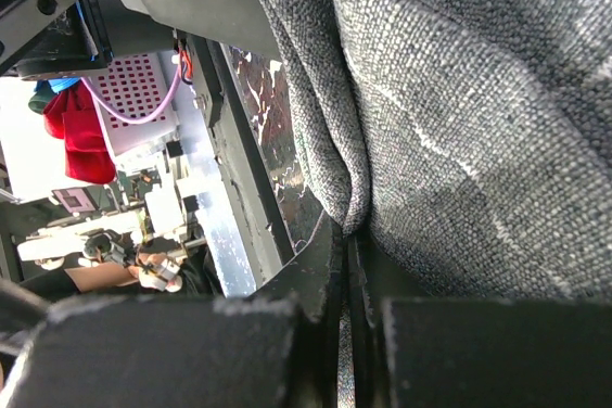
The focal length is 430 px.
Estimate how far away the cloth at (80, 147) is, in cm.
60.3
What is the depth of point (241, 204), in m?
0.361
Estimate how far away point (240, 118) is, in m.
0.317
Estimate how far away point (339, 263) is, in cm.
9.7
